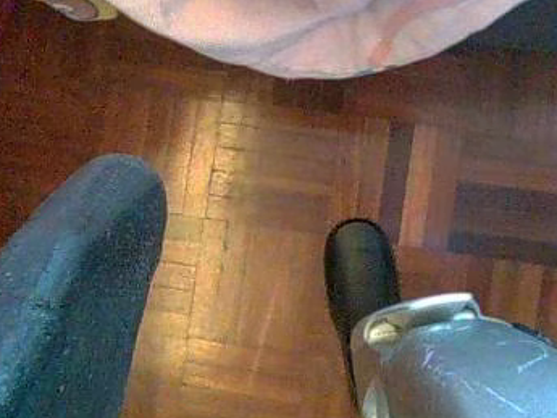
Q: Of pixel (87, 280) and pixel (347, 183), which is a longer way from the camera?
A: pixel (347, 183)
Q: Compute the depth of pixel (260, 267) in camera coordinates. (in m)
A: roughly 0.674m
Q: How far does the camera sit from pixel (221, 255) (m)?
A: roughly 0.677m
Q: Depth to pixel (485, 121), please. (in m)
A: roughly 0.644m
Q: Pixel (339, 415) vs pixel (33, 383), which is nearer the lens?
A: pixel (33, 383)
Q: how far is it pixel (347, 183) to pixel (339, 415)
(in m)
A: roughly 0.238m
